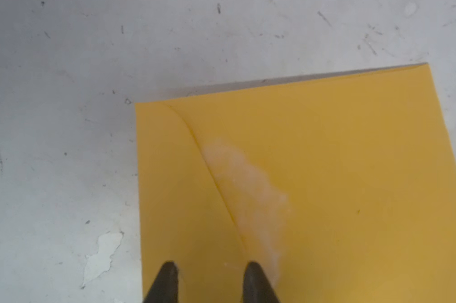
Q: would 4 centimeters of forward travel leave the gripper short of the yellow envelope seen at (300, 176)
(a) Yes
(b) No
A: (b)
Q: How far sideways must you move the gripper to be aligned with the yellow envelope seen at (300, 176)?
(a) left 3.0 centimeters
(b) right 3.0 centimeters
A: (b)
Q: How far should the fingers shift up or down, in the wrist frame, to be in line with the yellow envelope seen at (300, 176)?
(a) up 2.1 centimeters
(b) down 2.1 centimeters
A: (a)
